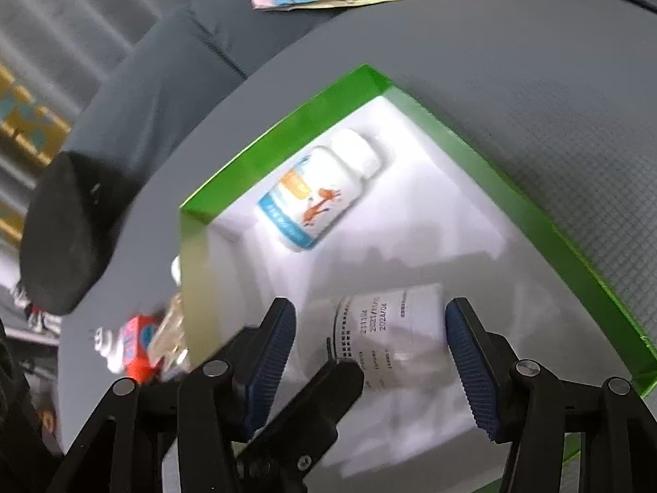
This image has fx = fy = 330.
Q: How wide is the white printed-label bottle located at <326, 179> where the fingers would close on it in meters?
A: 0.049 metres.
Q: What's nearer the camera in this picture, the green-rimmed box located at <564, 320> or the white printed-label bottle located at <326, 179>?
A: The green-rimmed box.
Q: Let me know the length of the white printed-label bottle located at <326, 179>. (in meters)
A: 0.090 metres.
